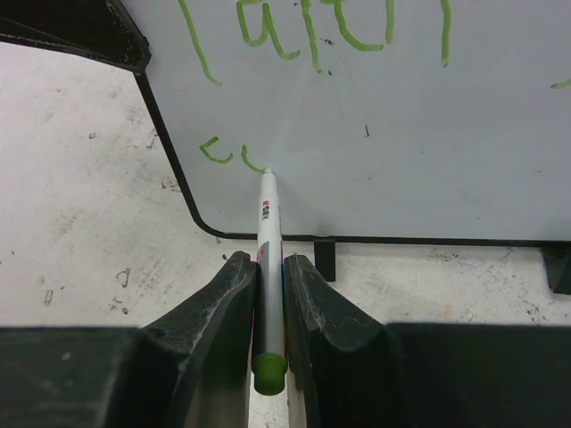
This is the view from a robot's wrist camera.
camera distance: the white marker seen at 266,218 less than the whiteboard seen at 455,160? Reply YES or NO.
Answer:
YES
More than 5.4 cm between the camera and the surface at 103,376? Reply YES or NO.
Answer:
NO
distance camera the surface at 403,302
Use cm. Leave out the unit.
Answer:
24.3
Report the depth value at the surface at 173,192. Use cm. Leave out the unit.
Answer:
30.2
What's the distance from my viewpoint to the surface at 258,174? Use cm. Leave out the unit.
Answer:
21.4
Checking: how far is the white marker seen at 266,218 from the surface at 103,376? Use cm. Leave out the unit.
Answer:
13.4
